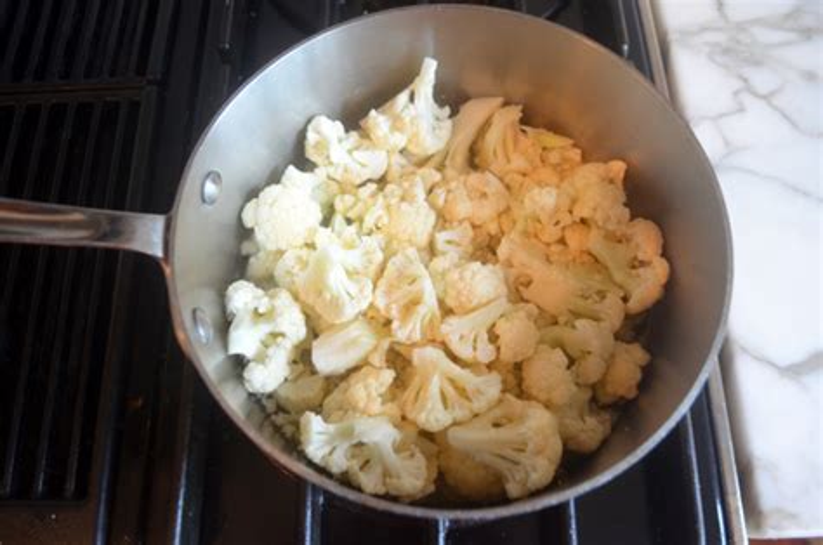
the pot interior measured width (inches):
8.9
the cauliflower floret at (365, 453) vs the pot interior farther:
pot interior
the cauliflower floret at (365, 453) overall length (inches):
2.1
